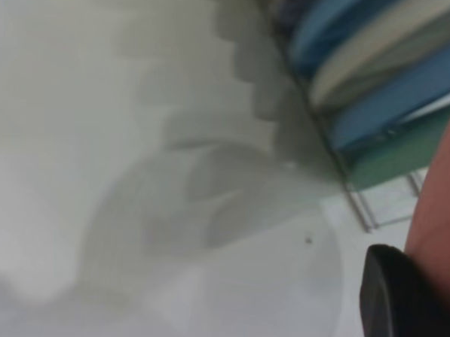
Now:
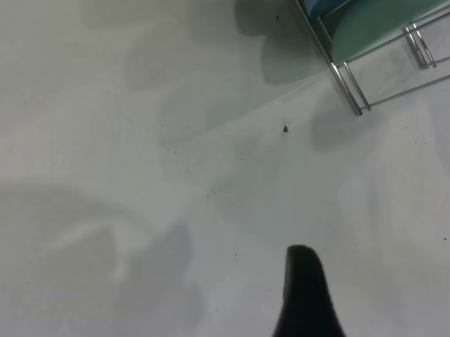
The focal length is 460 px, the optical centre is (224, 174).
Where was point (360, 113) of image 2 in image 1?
[369, 232]
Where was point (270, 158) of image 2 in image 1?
[296, 264]
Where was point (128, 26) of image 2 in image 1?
[191, 147]
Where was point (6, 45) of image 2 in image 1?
[98, 155]
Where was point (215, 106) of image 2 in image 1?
[254, 216]
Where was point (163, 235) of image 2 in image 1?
[206, 328]
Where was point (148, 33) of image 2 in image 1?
[206, 153]
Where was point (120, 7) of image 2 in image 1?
[186, 132]
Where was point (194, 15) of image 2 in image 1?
[241, 141]
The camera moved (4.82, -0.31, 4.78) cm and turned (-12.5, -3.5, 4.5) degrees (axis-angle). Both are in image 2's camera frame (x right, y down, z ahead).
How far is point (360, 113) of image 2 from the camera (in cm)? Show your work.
Match in image 1: (369, 232)
Lens distortion: small
Corrected for the turn = (369, 232) rotated by (12.5, 3.5, -4.5) degrees = (401, 119)
Disparity in x = 401 - 360 = 41 px
Pixels from centre = 401 - 224 = 177 px
Depth = (focal length * move right - pixels from centre * move ahead) / disparity = (460 * 4.82 - 177 * 4.78) / 41 = (2217.2 - 846.06) / 41 = 1371.14 / 41 = 33.4 cm
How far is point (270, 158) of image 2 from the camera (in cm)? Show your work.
Match in image 1: (296, 264)
Lens distortion: small
Corrected for the turn = (296, 264) rotated by (12.5, 3.5, -4.5) degrees = (327, 156)
Disparity in x = 327 - 270 = 57 px
Pixels from centre = 327 - 224 = 103 px
Depth = (focal length * move right - pixels from centre * move ahead) / disparity = (460 * 4.82 - 103 * 4.78) / 57 = (2217.2 - 492.34) / 57 = 1724.86 / 57 = 30.3 cm
